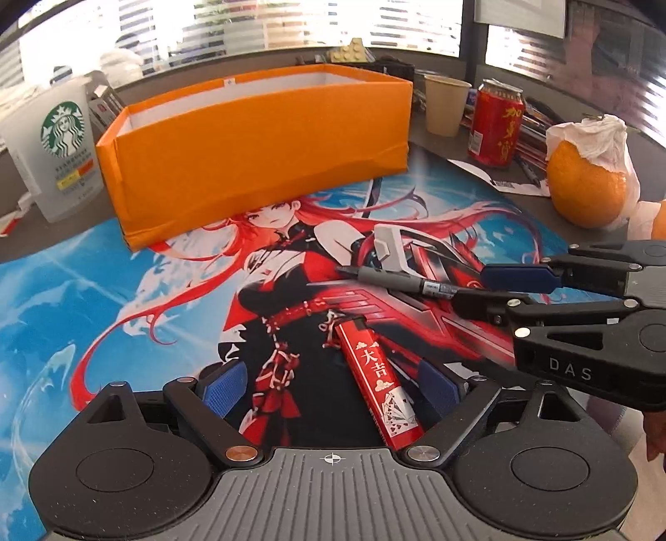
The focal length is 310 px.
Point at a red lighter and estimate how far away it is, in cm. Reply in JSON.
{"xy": [387, 400], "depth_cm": 13.8}
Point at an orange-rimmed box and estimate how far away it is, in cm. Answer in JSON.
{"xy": [188, 158], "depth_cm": 20.4}
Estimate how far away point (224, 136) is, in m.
0.206
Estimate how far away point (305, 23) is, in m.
0.400
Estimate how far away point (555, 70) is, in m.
0.362
